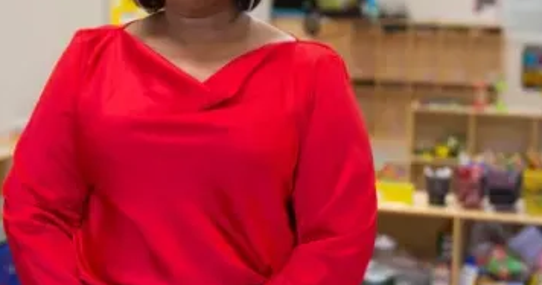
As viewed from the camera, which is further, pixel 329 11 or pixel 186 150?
pixel 329 11

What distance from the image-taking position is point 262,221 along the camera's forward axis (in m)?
1.46

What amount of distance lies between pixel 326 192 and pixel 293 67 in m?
0.18

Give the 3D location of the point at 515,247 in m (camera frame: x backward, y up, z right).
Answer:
(-3.60, -0.36, 0.84)

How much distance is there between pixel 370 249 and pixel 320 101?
0.74ft

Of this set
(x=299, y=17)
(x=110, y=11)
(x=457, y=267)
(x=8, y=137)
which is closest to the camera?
(x=457, y=267)

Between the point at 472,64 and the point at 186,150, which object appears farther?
the point at 472,64

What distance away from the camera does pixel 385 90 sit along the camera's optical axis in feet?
29.7

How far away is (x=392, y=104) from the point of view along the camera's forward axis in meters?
9.08

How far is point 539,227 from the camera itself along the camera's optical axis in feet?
11.9

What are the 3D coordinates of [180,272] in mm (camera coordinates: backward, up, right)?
(-1443, -181, -127)

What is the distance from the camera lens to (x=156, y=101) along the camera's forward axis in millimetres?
1444

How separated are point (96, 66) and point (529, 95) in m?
8.15

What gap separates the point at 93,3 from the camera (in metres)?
5.55

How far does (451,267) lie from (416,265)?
0.18m

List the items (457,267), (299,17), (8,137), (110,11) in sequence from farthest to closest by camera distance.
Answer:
(299,17), (110,11), (8,137), (457,267)

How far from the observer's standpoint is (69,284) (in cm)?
147

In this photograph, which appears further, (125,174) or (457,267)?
(457,267)

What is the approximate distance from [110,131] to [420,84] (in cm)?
774

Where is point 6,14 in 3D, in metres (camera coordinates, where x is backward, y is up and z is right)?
(-4.74, 0.60, -1.23)

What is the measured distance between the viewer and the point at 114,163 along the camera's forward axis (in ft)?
4.76

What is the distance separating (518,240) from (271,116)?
2358 mm

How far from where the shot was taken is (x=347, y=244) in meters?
1.46
